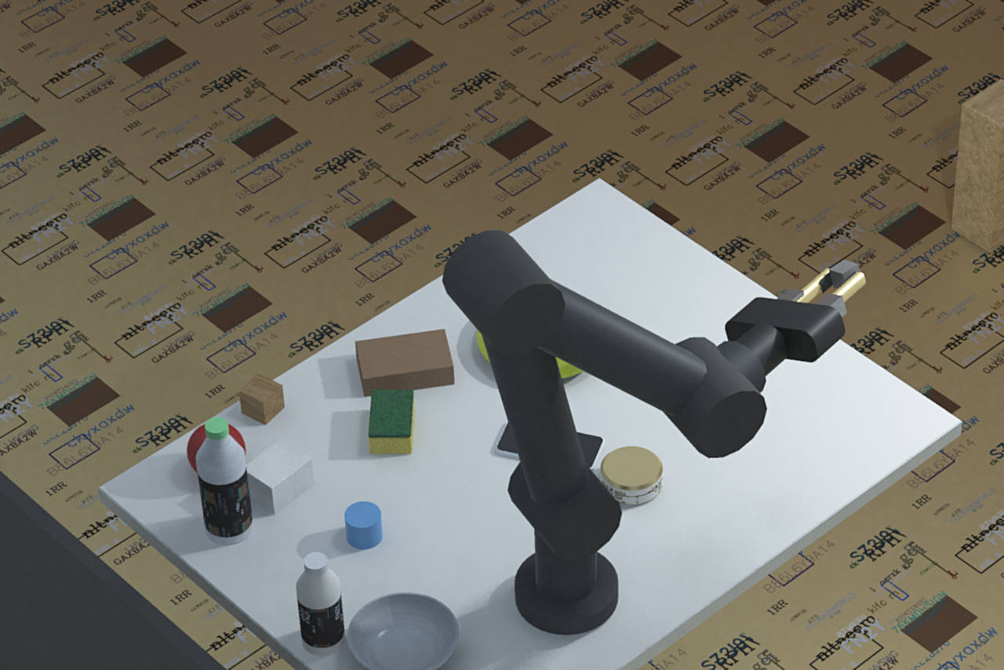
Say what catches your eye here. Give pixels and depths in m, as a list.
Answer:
- cube [262,398]: 4.438 m

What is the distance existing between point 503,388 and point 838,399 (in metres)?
0.754

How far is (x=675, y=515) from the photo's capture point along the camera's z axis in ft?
14.143

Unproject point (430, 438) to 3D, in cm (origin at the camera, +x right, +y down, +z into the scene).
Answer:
(-9.9, 14.4, 443.2)

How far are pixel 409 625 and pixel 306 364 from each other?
530 mm

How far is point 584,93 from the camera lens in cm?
625.5

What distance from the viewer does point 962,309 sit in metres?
5.768

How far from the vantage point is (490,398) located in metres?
4.488

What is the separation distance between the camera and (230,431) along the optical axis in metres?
4.357

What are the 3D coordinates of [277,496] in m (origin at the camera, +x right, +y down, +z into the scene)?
(-0.303, 0.217, 4.317)

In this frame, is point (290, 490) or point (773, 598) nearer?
point (290, 490)

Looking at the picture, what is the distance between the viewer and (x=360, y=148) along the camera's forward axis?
20.181ft

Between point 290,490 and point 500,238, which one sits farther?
point 290,490

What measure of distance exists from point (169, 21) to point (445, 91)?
2.004 feet

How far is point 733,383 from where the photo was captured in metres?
3.866

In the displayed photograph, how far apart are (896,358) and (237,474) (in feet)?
5.921

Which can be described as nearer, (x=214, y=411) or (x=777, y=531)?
(x=777, y=531)

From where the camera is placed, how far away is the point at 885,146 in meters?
6.111
